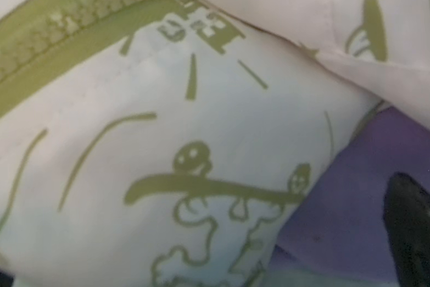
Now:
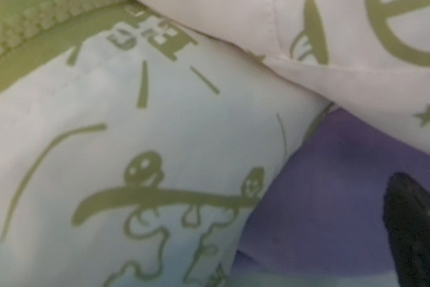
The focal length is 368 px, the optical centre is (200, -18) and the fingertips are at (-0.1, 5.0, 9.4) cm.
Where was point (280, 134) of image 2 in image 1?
[328, 132]
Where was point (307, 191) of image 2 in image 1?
[351, 192]
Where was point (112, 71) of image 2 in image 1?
[162, 62]
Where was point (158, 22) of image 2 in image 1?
[207, 14]
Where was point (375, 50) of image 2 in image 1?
out of view
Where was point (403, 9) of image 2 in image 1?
out of view
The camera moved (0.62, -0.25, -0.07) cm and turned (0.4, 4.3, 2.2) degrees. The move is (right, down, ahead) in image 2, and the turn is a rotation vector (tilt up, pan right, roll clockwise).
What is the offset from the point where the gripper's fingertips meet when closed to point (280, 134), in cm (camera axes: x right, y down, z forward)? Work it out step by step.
Same point in image 1: (328, 132)
Lens distortion: small
With the camera's turn undone = (328, 132) rotated by (-0.4, -4.3, -2.2) degrees = (304, 127)
Parallax in x = 304 - 280 = 24 px
Pixels from centre = 304 - 200 = 104 px
Depth = (focal length * move right - pixels from centre * move ahead) / parallax = (368 * 0.62 - 104 * (-0.07)) / 24 = (228.16 - (-7.28)) / 24 = 235.44 / 24 = 9.8 cm
Right of the camera ≈ 2.1 cm
Down from the camera ≈ 3.8 cm
From the fingertips = (right, down, depth) - fingertips = (2.1, 3.8, 9.8) - (-0.1, 5.0, 9.4) = (2.2, -1.2, 0.4) cm
Between the fingers? maybe
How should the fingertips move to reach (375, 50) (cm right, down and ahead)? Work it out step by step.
Same point in image 1: out of view, so can't triangulate
Estimated depth ≈ 8.4 cm
Right of the camera = (x - centre x) * depth / focal length = (375 - 200) * 8.4 / 368 = 4.0 cm
Down from the camera = (y - centre y) * depth / focal length = (50 - (-18)) * 8.4 / 368 = 1.6 cm
From the fingertips = (right, down, depth) - fingertips = (4.0, 1.6, 8.4) - (-0.1, 5.0, 9.4) = (4.1, -3.4, -1.0) cm
Between the fingers? no
